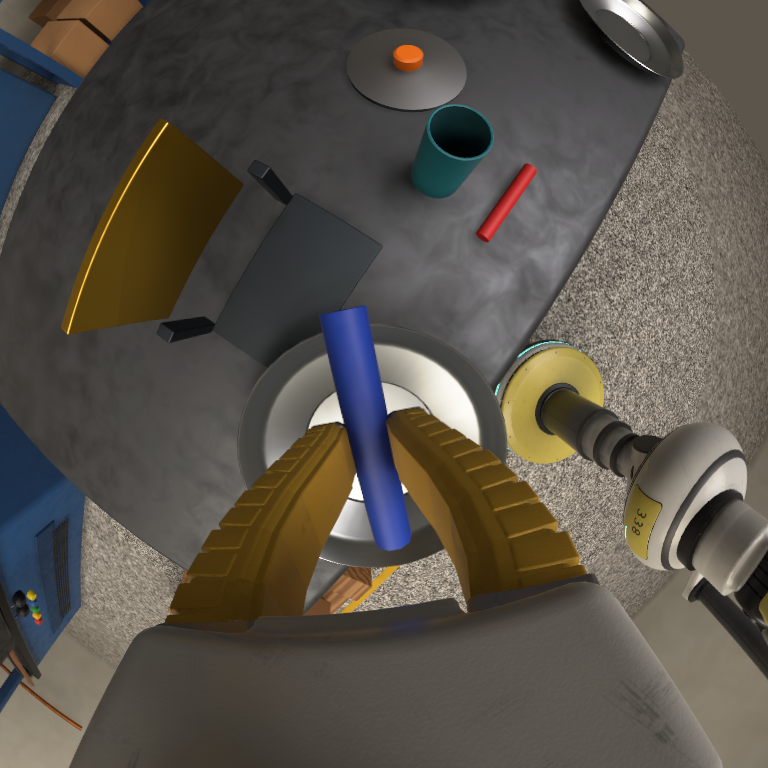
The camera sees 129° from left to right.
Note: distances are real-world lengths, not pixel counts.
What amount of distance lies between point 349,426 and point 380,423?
0.01m

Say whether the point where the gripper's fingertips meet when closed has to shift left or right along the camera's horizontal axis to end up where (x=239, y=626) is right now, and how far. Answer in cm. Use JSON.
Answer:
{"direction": "left", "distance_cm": 2.2}

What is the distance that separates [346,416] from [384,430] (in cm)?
1.9

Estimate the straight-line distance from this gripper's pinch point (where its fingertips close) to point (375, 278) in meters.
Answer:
0.32

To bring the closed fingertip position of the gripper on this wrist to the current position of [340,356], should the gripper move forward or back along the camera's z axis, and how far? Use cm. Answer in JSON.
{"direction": "back", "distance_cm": 1.8}

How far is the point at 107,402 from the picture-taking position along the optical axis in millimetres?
464

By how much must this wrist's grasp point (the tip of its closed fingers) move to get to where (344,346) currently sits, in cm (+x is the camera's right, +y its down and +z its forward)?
(-1.1, -4.6, -2.0)

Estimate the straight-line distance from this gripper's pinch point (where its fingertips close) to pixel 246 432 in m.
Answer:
0.31

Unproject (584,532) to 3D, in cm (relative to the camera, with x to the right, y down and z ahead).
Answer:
(115.4, 85.4, 160.7)

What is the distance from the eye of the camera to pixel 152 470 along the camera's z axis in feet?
1.63

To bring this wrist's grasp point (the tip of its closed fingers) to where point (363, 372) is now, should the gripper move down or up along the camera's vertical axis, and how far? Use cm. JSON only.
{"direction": "up", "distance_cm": 3.5}

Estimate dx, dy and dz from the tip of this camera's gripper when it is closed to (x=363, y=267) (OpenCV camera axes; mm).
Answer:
(-20, -179, 255)

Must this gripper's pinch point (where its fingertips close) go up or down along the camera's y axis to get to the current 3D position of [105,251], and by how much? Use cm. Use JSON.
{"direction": "up", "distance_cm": 10.7}

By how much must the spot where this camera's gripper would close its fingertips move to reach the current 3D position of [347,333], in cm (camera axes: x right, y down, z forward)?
(-0.9, -5.1, -2.1)

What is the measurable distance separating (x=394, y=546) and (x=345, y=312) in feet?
0.41

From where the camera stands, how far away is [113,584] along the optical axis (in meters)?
1.64

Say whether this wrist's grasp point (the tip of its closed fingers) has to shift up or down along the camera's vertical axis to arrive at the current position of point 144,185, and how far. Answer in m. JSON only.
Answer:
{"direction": "up", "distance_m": 0.144}

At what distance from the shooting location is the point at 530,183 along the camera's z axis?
1.343 feet

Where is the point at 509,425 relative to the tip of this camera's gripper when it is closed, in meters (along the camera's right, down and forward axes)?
(0.442, 0.114, 0.961)

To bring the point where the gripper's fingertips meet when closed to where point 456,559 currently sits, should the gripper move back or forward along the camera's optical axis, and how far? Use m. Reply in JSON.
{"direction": "back", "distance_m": 0.078}
